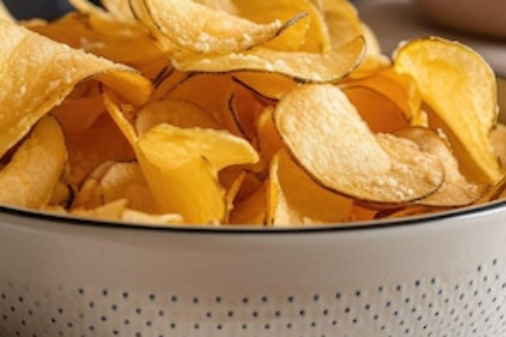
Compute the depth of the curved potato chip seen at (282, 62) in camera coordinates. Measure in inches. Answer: around 26.4in
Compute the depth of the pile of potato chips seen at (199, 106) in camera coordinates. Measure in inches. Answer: around 26.8in
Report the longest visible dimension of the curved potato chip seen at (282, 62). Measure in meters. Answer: around 0.057m
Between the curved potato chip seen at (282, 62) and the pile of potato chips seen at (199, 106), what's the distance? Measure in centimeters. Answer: around 3.1cm
